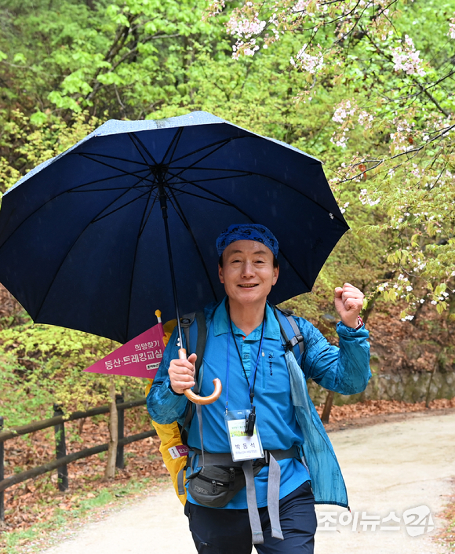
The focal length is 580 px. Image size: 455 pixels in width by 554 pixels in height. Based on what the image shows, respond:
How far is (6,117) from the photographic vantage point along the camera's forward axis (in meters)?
14.2

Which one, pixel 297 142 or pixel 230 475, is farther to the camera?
pixel 297 142

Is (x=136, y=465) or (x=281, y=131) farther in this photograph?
(x=281, y=131)

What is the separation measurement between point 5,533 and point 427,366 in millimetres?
12802

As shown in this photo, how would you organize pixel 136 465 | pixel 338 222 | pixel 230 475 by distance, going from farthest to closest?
pixel 136 465, pixel 338 222, pixel 230 475

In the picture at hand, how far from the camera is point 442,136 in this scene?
5129 millimetres

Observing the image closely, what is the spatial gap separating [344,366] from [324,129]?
10332mm

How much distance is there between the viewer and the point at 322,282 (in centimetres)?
959

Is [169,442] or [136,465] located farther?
[136,465]

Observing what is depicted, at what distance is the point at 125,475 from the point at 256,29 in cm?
659

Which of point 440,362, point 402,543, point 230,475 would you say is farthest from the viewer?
point 440,362

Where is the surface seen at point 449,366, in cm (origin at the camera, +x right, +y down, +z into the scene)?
(618, 247, 1623)

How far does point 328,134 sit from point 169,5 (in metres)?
5.12

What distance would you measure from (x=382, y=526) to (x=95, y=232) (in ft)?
15.2

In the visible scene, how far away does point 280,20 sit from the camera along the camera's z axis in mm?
5184

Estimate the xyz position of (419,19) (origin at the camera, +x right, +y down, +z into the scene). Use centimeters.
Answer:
(430, -578, 1311)

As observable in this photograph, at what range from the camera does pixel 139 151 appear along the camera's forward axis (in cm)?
255

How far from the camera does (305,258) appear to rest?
9.56 ft

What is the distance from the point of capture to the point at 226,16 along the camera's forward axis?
13672 millimetres

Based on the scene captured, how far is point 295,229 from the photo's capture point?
9.29ft

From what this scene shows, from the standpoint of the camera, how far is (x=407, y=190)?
468 centimetres

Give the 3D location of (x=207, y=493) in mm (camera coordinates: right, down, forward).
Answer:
(-75, 815, 2203)

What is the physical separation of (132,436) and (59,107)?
296 inches
